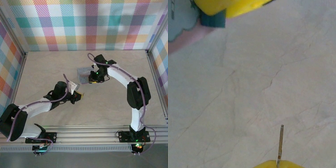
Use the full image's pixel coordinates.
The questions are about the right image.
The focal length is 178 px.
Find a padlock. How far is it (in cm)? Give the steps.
Position in the image: (212, 20)
Edge pixels: (200, 18), (225, 18)
Size in pixels = 225 - 200 = 25 px
Actual size ≈ 1.8 cm
Depth = focal length × actual size / size in pixels = 178 × 1.8 / 25 = 12.8 cm
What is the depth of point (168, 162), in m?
0.159
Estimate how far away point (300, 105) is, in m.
0.259
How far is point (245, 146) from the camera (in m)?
0.196
